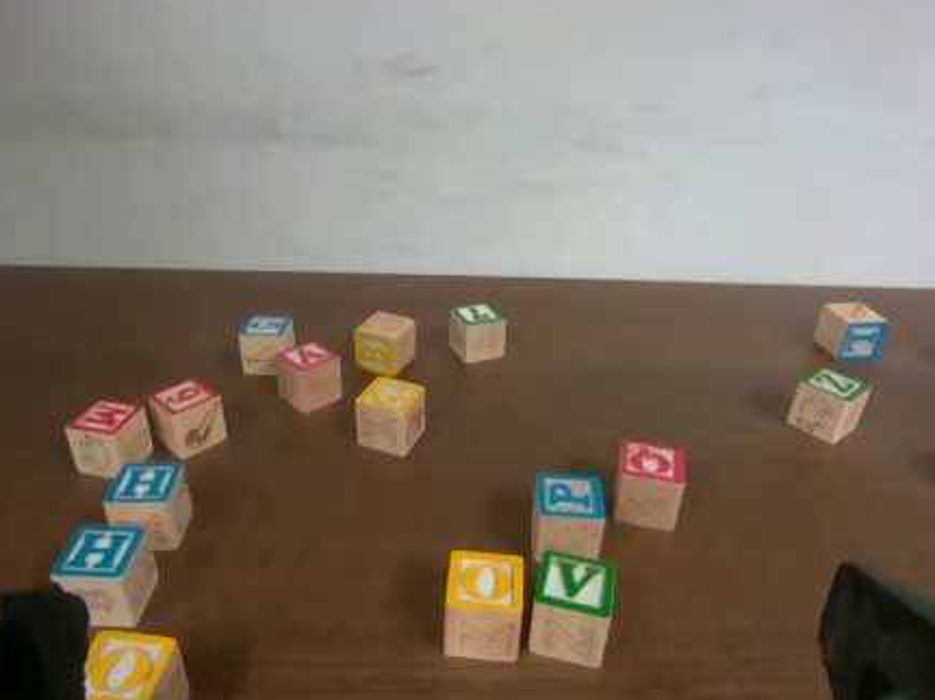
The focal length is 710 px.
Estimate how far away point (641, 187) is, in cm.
57.8
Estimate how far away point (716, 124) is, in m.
0.550
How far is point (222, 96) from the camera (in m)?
0.558
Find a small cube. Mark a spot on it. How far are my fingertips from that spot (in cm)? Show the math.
Where the fingertips would meet: pixel (425, 618), depth ≈ 9.5 cm
Small cube: pixel (107, 566), depth ≈ 28.4 cm
Ahead = object depth − fingertip depth = 28.4 − 9.5 = 18.9 cm
Right of the fingertips ≈ -13.1 cm
Down from the fingertips ≈ 4.6 cm
Straight-line distance = √(ahead² + right² + down²) = √(18.9² + (-13.1)² + 4.6²) = 23.5 cm
